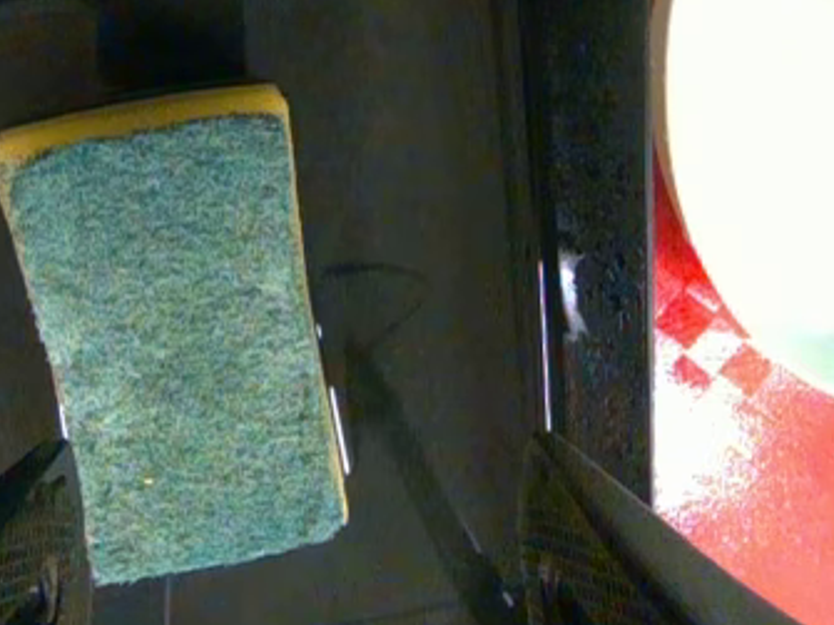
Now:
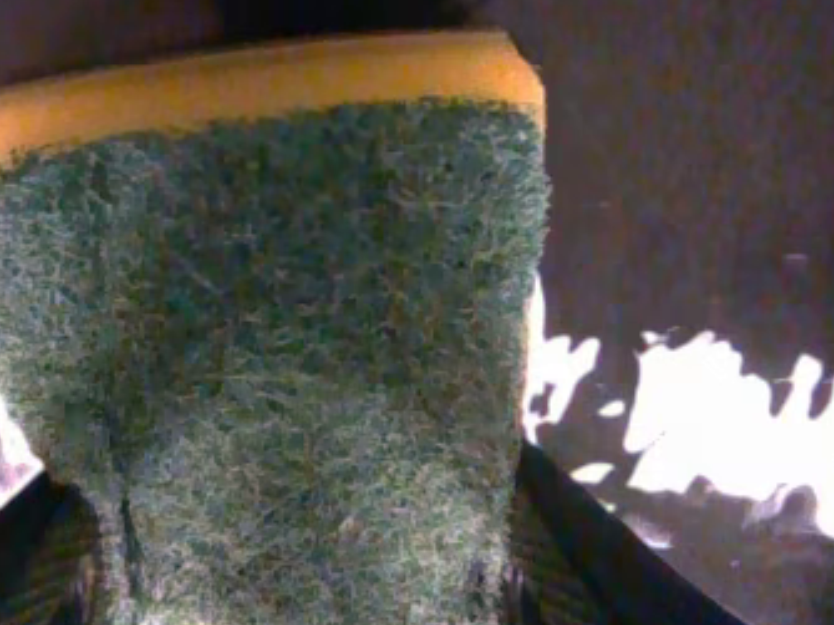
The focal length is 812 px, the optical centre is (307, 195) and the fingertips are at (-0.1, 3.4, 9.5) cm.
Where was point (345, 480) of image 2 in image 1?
[213, 308]
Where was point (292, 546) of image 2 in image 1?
[188, 344]
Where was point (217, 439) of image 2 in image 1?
[144, 290]
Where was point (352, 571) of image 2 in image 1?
[222, 360]
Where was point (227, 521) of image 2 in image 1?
[153, 336]
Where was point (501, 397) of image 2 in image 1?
[285, 255]
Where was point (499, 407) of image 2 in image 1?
[284, 261]
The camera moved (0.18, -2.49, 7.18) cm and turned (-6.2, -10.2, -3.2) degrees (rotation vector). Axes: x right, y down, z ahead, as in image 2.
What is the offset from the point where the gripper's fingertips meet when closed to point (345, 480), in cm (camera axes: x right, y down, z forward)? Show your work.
Same point in image 1: (213, 308)
Lens distortion: small
Corrected for the turn = (213, 308) rotated by (6.2, 10.2, 3.2) degrees = (355, 218)
Disparity in y = 218 - 480 = -262 px
Pixels from centre = 218 - 195 = 23 px
Depth = (focal length * move down - pixels from centre * move ahead) / disparity = (812 * (-2.49) - 23 * 7.18) / (-262) = (-2021.88 - 165.14) / (-262) = -2187.02 / (-262) = 8.3 cm
Right of the camera = (x - centre x) * depth / focal length = (345 - 307) * 8.3 / 812 = 0.4 cm
Down from the camera = (y - centre y) * depth / focal length = (480 - 195) * 8.3 / 812 = 2.9 cm
Offset = (right, down, depth) - fingertips = (0.4, 2.9, 8.3) - (-0.1, 3.4, 9.5) = (0.5, -0.5, -1.2) cm
If I closed now, would that point be between the fingertips? yes
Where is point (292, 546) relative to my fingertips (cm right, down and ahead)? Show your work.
Same point in image 1: (188, 344)
Lens distortion: small
Corrected for the turn = (188, 344) rotated by (6.2, 10.2, 3.2) degrees = (329, 251)
Disparity in y = 251 - 546 = -295 px
Pixels from centre = 251 - 195 = 56 px
Depth = (focal length * move down - pixels from centre * move ahead) / disparity = (812 * (-2.49) - 56 * 7.18) / (-295) = (-2021.88 - 402.08) / (-295) = -2423.96 / (-295) = 8.2 cm
Right of the camera = (x - centre x) * depth / focal length = (292 - 307) * 8.2 / 812 = -0.2 cm
Down from the camera = (y - centre y) * depth / focal length = (546 - 195) * 8.2 / 812 = 3.5 cm
Offset = (right, down, depth) - fingertips = (-0.2, 3.5, 8.2) - (-0.1, 3.4, 9.5) = (-0.1, 0.1, -1.3) cm
If I closed now, would that point be between the fingertips? yes
